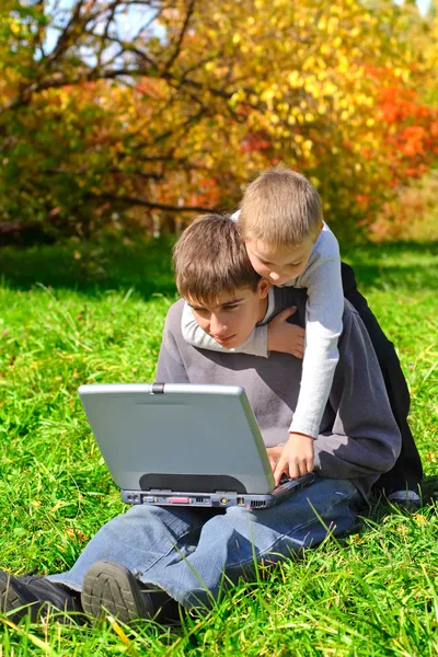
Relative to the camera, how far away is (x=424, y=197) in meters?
23.6

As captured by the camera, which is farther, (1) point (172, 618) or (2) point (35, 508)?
(2) point (35, 508)

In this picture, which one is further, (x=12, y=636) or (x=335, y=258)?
(x=335, y=258)

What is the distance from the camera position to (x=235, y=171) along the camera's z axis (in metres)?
10.3

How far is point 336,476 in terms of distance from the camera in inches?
103

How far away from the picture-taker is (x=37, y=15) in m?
7.53

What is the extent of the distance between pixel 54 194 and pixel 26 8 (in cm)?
228

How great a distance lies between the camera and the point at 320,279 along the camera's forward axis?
247 centimetres

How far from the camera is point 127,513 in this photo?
2430 mm

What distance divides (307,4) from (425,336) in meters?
4.19

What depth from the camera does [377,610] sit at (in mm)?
1985

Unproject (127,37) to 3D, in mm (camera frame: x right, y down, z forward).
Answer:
(-955, -3035, 9266)

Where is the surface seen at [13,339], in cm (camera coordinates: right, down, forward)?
(-115, 6, 499)

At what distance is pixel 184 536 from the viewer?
8.00 feet

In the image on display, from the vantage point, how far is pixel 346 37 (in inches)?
325

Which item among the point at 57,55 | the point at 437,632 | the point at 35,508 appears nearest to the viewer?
the point at 437,632

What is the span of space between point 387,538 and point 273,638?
0.68 meters

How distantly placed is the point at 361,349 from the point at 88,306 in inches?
137

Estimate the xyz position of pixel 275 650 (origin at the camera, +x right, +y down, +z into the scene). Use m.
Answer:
(0.12, 0.70, 1.92)

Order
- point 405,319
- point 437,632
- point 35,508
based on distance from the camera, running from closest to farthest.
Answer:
point 437,632, point 35,508, point 405,319

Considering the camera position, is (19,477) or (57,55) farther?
(57,55)

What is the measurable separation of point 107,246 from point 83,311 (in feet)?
21.7

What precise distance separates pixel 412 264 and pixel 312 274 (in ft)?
36.7
